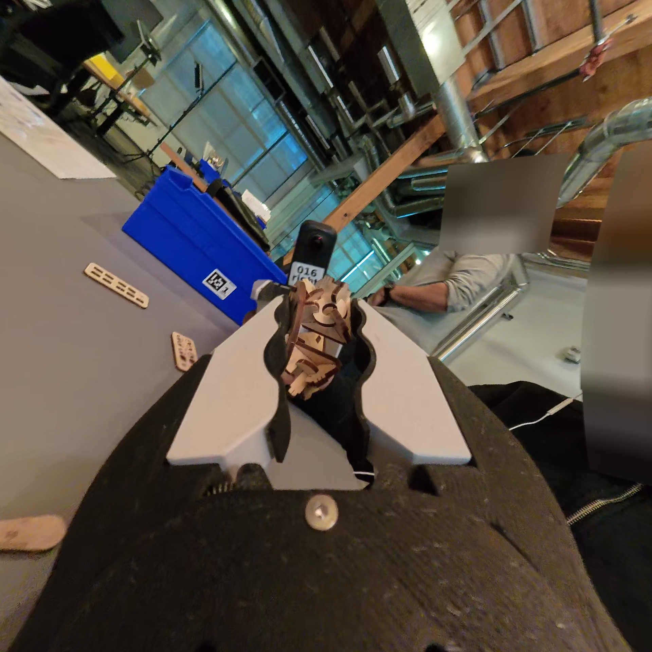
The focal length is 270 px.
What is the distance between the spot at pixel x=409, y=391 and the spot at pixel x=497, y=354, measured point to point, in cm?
325.6 cm
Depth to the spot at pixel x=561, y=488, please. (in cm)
28.1 cm
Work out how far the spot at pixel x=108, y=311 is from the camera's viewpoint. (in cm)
22.1 cm
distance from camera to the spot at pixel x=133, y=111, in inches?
136.2 in
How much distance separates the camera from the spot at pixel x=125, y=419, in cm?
16.4 cm
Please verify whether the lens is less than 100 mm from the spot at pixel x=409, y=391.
Yes
